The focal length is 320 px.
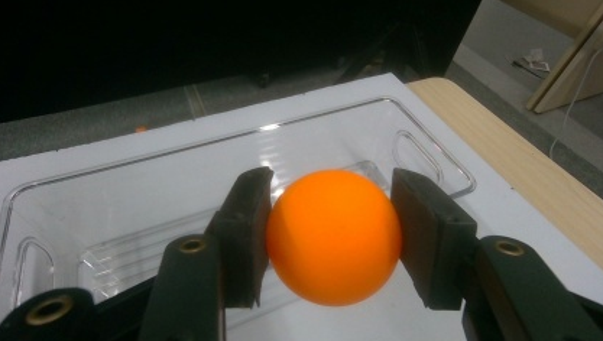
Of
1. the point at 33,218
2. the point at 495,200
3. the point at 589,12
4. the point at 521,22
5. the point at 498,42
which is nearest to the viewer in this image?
the point at 33,218

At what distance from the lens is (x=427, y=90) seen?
414 millimetres

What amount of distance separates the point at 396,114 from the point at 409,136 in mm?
21

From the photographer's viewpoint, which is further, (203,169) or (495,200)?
(495,200)

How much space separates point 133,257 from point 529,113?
1737mm

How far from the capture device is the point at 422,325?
0.21 metres

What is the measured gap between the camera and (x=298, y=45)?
1323 millimetres

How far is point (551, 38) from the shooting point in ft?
6.29

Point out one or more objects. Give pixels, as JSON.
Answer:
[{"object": "orange ball", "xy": [331, 236]}]

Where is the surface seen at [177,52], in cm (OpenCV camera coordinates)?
(-45.5, -43.1, 114.5)

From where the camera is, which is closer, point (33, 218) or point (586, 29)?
point (33, 218)

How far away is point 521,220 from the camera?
0.27 metres

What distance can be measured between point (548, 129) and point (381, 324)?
5.251ft

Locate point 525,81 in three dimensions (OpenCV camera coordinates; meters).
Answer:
(1.166, -0.463, 1.620)

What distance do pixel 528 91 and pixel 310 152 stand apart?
1.75 meters

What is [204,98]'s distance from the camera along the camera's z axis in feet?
4.32

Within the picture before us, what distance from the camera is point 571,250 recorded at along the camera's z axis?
0.25 meters

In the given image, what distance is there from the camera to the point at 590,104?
151.2cm
